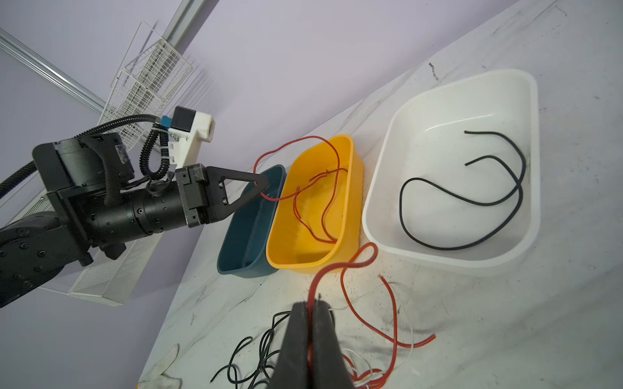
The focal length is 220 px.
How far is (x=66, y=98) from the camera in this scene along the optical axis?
65.8cm

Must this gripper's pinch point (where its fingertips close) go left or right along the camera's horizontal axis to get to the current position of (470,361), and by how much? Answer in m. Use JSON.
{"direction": "right", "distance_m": 0.153}

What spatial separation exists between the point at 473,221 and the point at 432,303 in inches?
4.04

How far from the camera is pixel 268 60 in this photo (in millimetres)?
553

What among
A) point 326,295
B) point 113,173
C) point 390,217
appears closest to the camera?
point 113,173

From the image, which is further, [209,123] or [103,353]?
[103,353]

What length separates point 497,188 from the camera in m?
0.259

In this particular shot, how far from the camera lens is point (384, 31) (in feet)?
1.571

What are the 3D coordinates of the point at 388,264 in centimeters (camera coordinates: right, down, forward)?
(11.1, 9.8, 30.0)

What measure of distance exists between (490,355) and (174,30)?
29.50 inches

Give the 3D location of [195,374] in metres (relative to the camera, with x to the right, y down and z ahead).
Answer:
(-0.223, 0.347, 0.433)

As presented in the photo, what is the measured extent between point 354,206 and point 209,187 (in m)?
0.210

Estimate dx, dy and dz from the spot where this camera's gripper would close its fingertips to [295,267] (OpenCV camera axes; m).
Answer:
(-0.017, 0.058, 0.224)

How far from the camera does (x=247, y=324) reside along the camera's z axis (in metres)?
0.413

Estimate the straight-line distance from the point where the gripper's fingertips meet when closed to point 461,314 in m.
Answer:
0.218

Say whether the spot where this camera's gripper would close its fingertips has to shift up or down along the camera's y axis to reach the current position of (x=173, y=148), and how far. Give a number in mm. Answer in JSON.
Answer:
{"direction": "up", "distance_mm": 97}

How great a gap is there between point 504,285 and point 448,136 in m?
0.207

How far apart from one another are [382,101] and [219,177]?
40.1 centimetres

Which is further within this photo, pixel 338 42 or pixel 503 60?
pixel 338 42

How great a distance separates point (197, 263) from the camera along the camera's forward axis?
2.297ft

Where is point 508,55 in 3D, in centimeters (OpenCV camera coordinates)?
(32.2, -19.9, 34.9)

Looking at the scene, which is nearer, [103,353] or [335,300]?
[335,300]

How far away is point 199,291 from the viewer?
0.597 metres

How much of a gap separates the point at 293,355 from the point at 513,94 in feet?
1.191

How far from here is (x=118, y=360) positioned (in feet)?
1.892

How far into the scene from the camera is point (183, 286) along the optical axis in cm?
67.5

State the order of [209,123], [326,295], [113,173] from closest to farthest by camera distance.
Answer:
[113,173] → [209,123] → [326,295]
